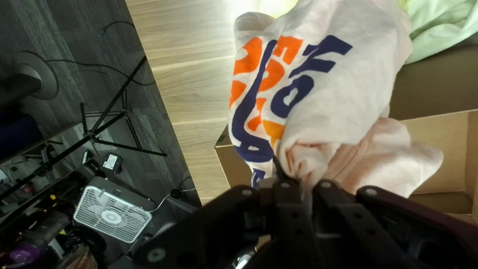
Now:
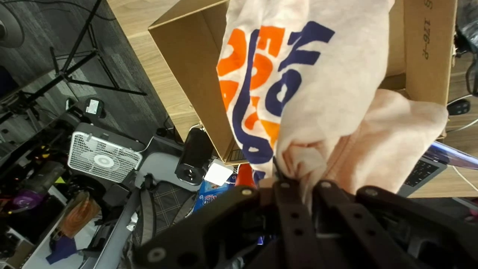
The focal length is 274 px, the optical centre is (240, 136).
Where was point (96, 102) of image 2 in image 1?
[115, 157]
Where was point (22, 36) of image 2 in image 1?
[56, 91]
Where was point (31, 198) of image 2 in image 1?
[29, 253]
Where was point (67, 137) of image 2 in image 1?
[78, 189]
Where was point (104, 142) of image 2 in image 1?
[115, 199]
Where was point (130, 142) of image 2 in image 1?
[141, 200]
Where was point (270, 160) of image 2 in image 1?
moved
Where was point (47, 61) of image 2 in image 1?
[75, 115]
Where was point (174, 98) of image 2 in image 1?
[208, 184]
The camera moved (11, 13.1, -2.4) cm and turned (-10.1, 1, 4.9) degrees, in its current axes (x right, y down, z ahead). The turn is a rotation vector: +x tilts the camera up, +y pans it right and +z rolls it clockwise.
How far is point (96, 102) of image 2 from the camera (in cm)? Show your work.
In image 1: (115, 157)
Lens distortion: small
With the camera's turn undone = (115, 157) rotated by (10.1, -1, -4.9) degrees = (110, 120)
Parallax in y = 120 − 102 = 18 px
Pixels from centre = 120 − 136 = -16 px
Depth = (focal length × move down − pixels from centre × move ahead) ÷ parallax = (274 × 13.1 − (-16) × (-2.4)) ÷ 18 = (3589.4 − 38.4) ÷ 18 = 3551 ÷ 18 = 197.3 cm
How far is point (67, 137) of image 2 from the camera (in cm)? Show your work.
In image 1: (78, 189)
Lens distortion: small
With the camera's turn undone = (78, 189) rotated by (10.1, -1, -4.9) degrees = (78, 154)
Parallax in y = 154 − 137 = 17 px
Pixels from centre = 154 − 136 = 18 px
Depth = (focal length × move down − pixels from centre × move ahead) ÷ parallax = (274 × 13.1 − 18 × (-2.4)) ÷ 17 = (3589.4 − (-43.2)) ÷ 17 = 3632.6 ÷ 17 = 213.7 cm
